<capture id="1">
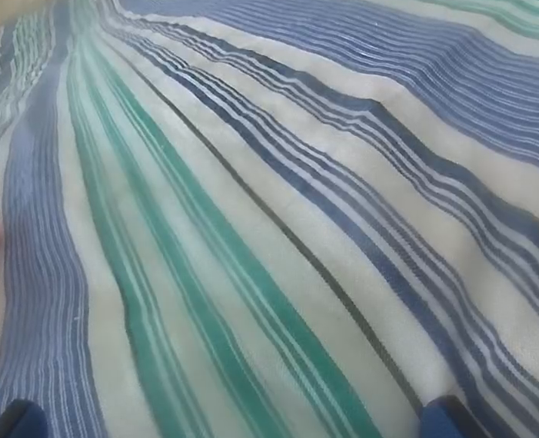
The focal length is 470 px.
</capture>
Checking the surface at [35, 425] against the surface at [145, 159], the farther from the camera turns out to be the surface at [145, 159].
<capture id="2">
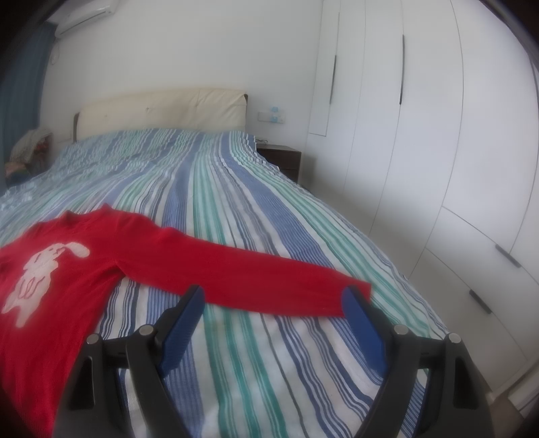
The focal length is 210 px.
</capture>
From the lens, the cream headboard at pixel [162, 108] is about 50.7 inches away.
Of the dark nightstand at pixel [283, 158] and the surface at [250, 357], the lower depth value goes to the surface at [250, 357].
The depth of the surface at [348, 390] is 5.4 inches.
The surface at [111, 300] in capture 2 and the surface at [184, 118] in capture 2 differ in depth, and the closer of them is the surface at [111, 300] in capture 2.
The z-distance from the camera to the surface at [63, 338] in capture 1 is 6.1 inches.
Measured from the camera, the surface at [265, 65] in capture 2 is 58.4 inches away.
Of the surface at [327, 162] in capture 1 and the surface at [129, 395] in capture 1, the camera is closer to the surface at [129, 395] in capture 1.
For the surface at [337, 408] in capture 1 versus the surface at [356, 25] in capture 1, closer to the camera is the surface at [337, 408] in capture 1.
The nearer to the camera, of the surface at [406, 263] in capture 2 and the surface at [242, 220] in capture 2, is the surface at [242, 220] in capture 2.
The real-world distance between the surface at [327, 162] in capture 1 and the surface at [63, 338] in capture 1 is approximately 4.5 inches.
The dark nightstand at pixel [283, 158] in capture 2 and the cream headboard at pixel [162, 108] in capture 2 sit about 44.0 inches from each other.
